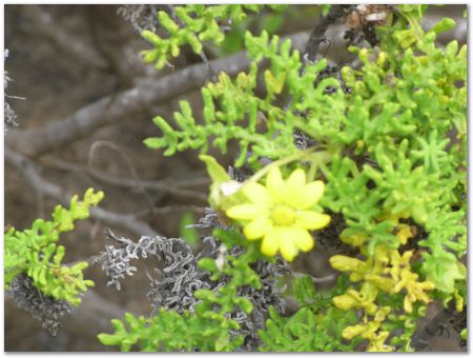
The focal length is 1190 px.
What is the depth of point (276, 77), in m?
0.32
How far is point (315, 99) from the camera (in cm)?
31.9
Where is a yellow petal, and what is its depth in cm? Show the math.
Pixel: (245, 212)
Opposite edges: (226, 213), (265, 210)
Apparent size = √((265 - 226)² + (213 - 210)²) = 39 px
Real size ≈ 1.0 cm
Distance from the camera = focal length × real size / apparent size = 1190 × 1.0 / 39 = 30.5 cm
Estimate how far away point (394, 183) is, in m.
0.31
